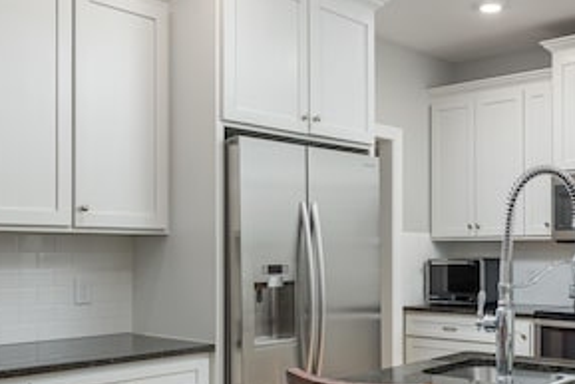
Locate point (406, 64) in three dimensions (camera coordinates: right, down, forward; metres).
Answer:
(0.84, -0.88, 5.10)

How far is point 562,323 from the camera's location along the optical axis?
392 centimetres

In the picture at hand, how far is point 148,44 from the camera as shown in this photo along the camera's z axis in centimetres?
334

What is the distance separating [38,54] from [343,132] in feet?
4.55

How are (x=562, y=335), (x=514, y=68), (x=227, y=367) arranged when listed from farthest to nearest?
1. (x=514, y=68)
2. (x=562, y=335)
3. (x=227, y=367)

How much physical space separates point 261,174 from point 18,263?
1062 mm

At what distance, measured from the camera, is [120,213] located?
3.19 meters

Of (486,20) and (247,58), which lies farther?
(486,20)

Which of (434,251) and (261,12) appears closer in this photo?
(261,12)

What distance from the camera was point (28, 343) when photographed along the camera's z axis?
3203 mm

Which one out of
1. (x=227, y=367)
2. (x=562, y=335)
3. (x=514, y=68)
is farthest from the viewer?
(x=514, y=68)

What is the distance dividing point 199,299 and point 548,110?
2.66 m

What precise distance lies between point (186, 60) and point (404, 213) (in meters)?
2.17

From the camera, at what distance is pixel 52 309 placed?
10.8 feet

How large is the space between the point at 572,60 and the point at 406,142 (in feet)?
4.06

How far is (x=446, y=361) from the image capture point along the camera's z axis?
233 cm

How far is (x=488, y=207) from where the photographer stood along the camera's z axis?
190 inches

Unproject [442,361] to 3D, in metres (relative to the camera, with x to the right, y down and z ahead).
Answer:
(0.51, 0.55, 2.33)

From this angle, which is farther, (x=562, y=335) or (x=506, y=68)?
(x=506, y=68)

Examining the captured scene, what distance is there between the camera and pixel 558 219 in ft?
14.4

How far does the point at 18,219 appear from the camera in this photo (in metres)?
2.93

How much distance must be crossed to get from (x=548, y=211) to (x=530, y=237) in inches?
8.1

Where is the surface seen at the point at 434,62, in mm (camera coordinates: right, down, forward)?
(1084, -945, 5344)
